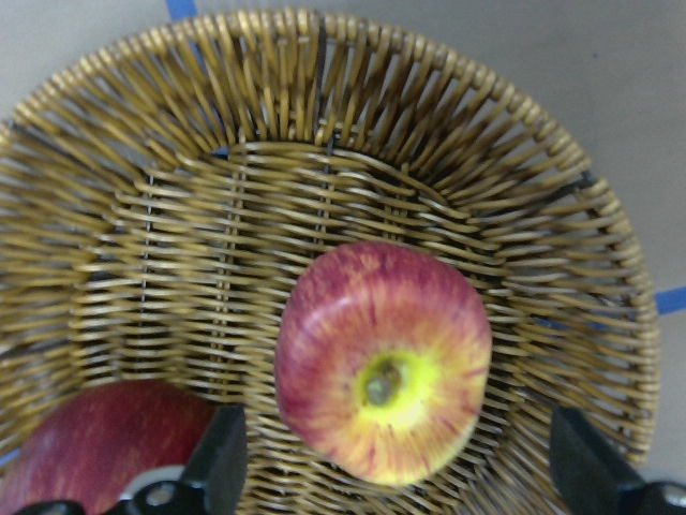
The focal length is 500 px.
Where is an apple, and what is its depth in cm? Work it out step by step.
Position in the image: (382, 359)
Endpoints: (359, 478), (403, 247)
Apparent size = √((403 − 359)² + (478 − 247)²) = 235 px
Physical size ≈ 6.6 cm
Depth = focal length × physical size ÷ apparent size = 500 × 6.6 ÷ 235 = 14.0 cm
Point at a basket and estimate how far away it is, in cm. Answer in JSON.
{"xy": [210, 150], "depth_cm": 18.0}
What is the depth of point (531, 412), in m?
0.199
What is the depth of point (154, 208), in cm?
18.7
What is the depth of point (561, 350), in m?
0.189
